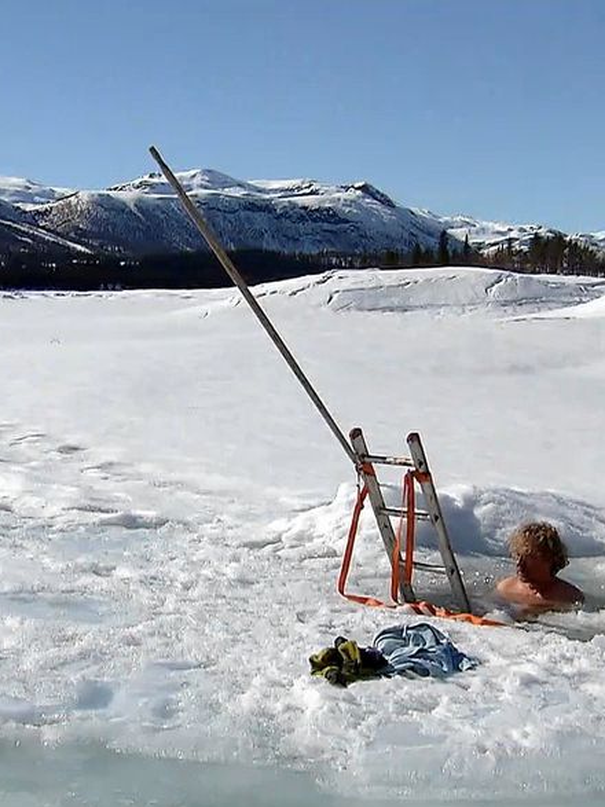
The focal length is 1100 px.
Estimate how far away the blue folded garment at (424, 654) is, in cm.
397.5
